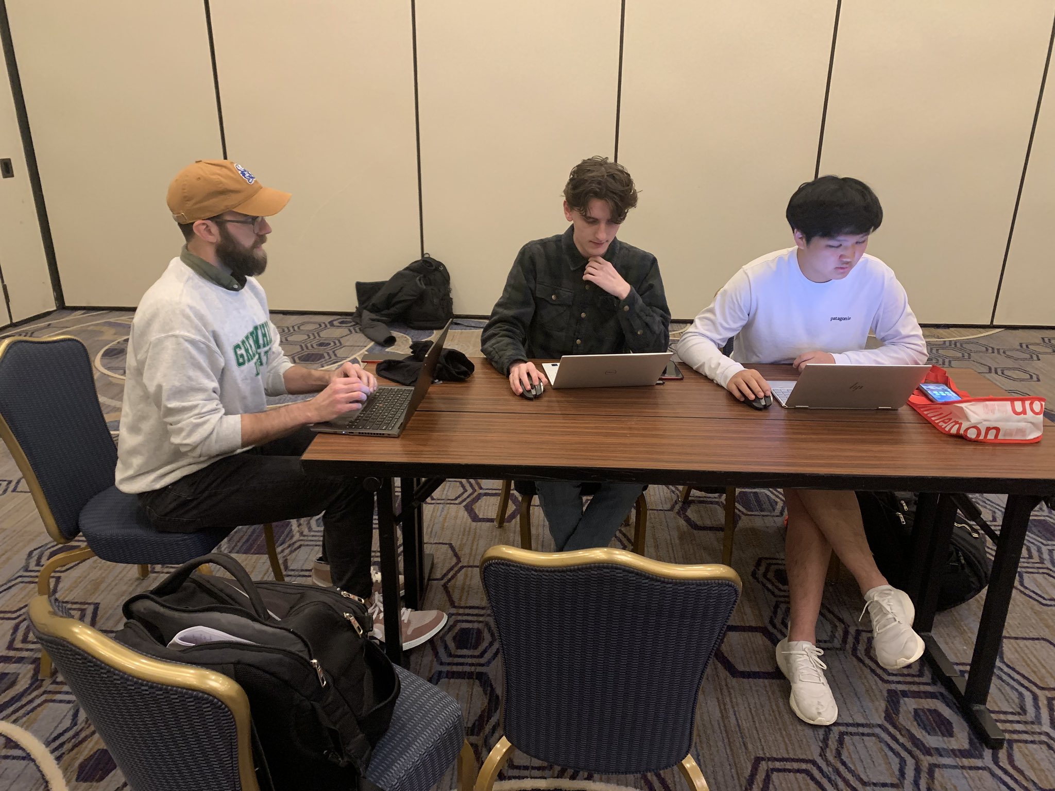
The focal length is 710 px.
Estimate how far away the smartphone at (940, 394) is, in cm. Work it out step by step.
Edges: (919, 384), (961, 400)
Actual span across the view ~ 10.9 cm
Span in the image = sqrt((961 - 919)**2 + (400 - 384)**2) = 45 px
Distance from the camera = focal length * actual span / span in the image = 710 * 10.9 / 45 = 172.0 cm
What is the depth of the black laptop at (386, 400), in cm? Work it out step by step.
Edges: (311, 427), (451, 322)
Actual span across the view ~ 40.7 cm
Span in the image = sqrt((451 - 311)**2 + (427 - 322)**2) = 175 px
Distance from the camera = focal length * actual span / span in the image = 710 * 40.7 / 175 = 165.1 cm
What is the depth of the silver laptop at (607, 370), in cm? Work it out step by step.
Edges: (543, 366), (669, 362)
Actual span across the view ~ 31.9 cm
Span in the image = sqrt((669 - 543)**2 + (366 - 362)**2) = 126 px
Distance from the camera = focal length * actual span / span in the image = 710 * 31.9 / 126 = 179.8 cm
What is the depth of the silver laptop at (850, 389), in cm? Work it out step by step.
Edges: (768, 381), (920, 383)
Actual span across the view ~ 35.4 cm
Span in the image = sqrt((920 - 768)**2 + (383 - 381)**2) = 152 px
Distance from the camera = focal length * actual span / span in the image = 710 * 35.4 / 152 = 165.4 cm
